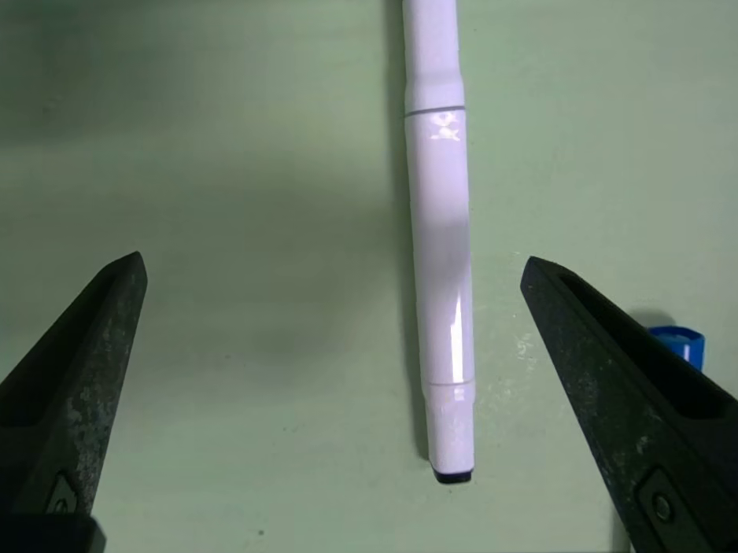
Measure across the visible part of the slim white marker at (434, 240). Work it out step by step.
Actual size ≈ 1.7 cm
Edge pixels: (413, 242), (470, 239)
Size in the image = √((470 - 413)² + (242 - 239)²) = 57 px
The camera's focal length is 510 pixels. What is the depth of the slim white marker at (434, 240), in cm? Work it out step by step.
Depth = focal length × actual size / size in the image = 510 × 1.7 / 57 = 15.2 cm
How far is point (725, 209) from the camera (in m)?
0.163
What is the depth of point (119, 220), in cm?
16.0
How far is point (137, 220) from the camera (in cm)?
16.0
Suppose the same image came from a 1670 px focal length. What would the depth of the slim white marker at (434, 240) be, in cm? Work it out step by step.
Depth = focal length × actual size / size in the image = 1670 × 1.7 / 57 = 49.8 cm
